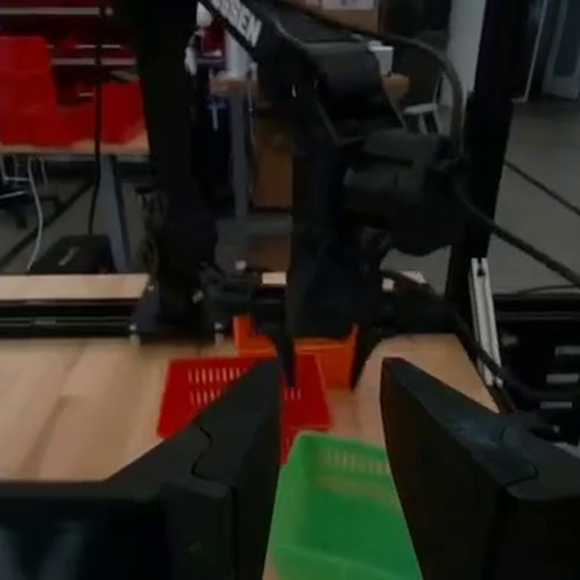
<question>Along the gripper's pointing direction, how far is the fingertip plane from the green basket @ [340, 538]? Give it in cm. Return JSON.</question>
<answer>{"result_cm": 23.3}</answer>
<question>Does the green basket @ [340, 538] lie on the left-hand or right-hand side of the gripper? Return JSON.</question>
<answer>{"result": "right"}</answer>
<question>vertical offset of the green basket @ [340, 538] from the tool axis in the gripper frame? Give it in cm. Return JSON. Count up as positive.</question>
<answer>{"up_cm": -27.5}</answer>
